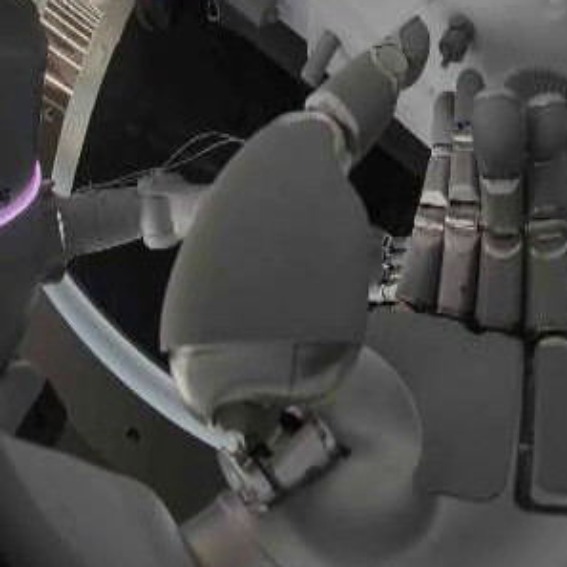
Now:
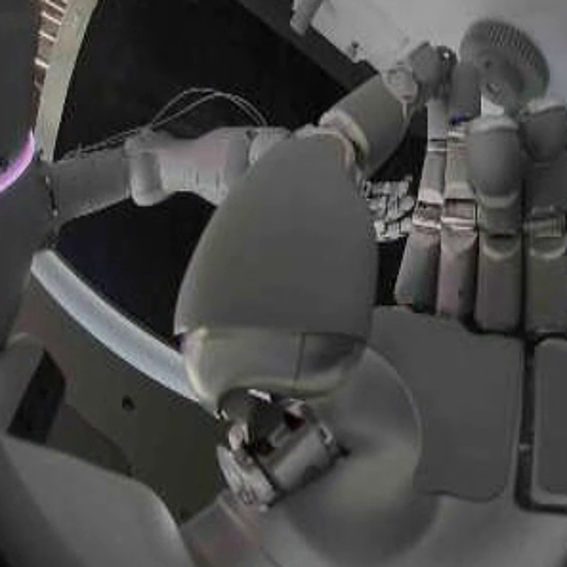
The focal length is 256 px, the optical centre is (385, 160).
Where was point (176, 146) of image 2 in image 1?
[189, 190]
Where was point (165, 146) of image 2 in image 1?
[178, 189]
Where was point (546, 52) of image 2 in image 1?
out of view
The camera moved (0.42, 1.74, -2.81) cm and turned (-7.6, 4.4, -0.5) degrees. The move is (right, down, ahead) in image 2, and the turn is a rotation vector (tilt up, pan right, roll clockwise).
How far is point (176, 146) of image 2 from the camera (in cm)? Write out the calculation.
Same point in image 1: (189, 190)
Lens distortion: too large to triangulate
Depth ≈ 38.2 cm
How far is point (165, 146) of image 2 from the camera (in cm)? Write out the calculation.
Same point in image 1: (178, 189)
Lens distortion: too large to triangulate
Depth ≈ 38.2 cm
